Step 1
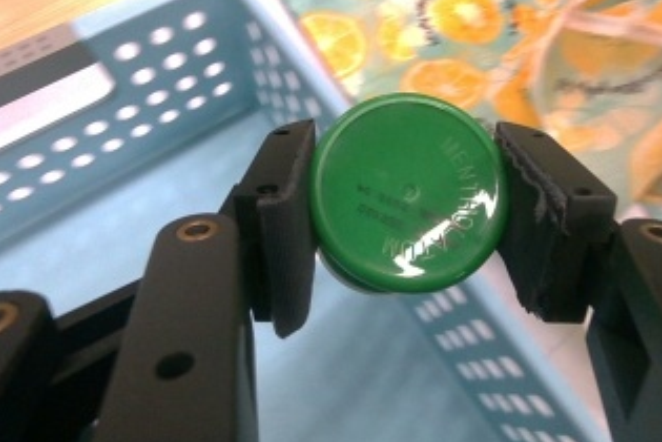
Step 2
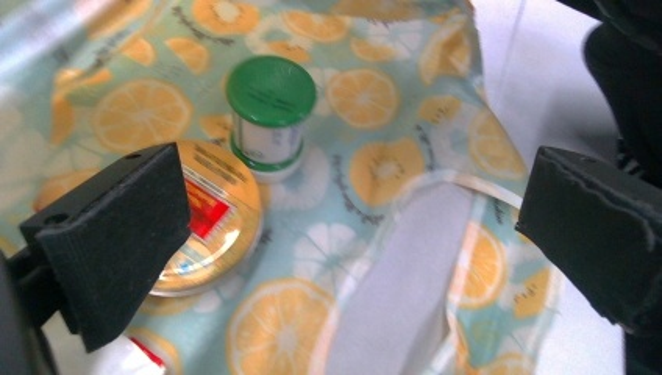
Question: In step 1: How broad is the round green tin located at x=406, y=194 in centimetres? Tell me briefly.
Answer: Somewhere near 3.5 centimetres.

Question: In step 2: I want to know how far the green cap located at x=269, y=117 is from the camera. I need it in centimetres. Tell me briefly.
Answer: I'd say 14.7 centimetres.

